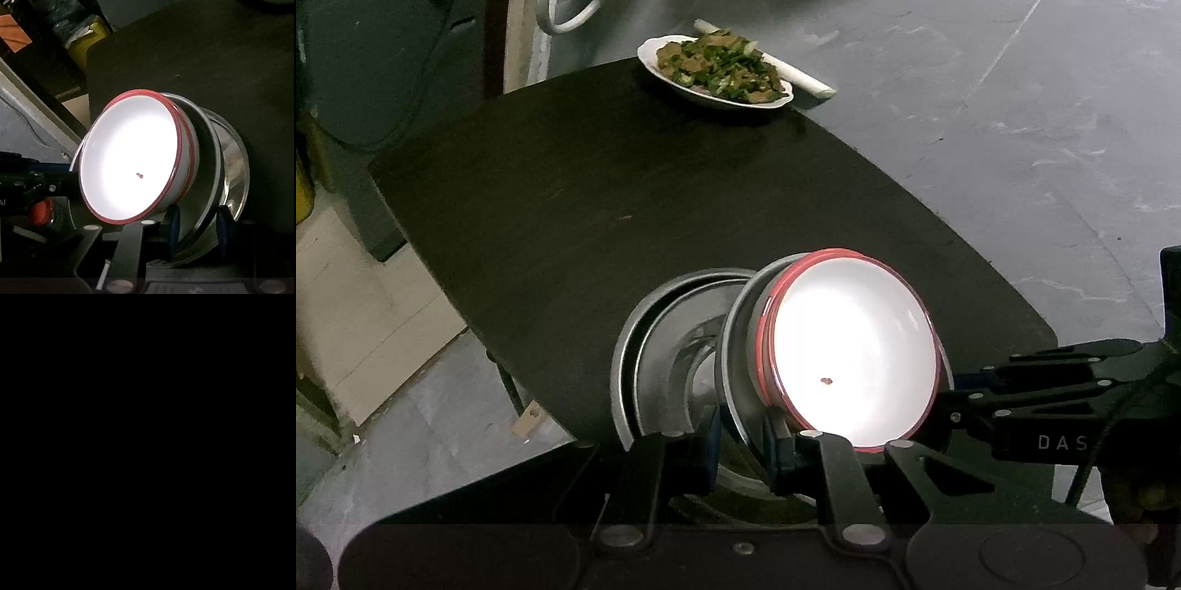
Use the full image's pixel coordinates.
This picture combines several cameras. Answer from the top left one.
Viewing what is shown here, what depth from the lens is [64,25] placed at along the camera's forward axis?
4.872 ft

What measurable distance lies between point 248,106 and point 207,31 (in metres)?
0.175

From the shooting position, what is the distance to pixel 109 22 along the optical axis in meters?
1.083

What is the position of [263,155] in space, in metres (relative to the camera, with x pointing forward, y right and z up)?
(0.237, 0.113, -0.009)

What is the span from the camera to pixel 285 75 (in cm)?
27.2

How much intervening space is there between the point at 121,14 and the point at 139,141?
3.474 ft

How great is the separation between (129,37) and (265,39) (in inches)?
9.89

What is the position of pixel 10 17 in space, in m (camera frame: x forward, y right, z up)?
(1.247, -0.839, 0.734)

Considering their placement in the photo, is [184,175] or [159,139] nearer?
[184,175]

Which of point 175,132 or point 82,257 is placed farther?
point 175,132

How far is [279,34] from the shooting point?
1.022ft

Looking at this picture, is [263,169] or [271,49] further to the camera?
[271,49]

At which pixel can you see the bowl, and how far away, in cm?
(132, 157), 17.6 cm

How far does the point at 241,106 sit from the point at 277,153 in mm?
72

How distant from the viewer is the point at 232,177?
20.4 centimetres

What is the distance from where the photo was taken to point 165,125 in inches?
6.28

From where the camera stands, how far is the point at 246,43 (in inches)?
12.88

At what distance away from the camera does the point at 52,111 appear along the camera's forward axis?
102.0 centimetres
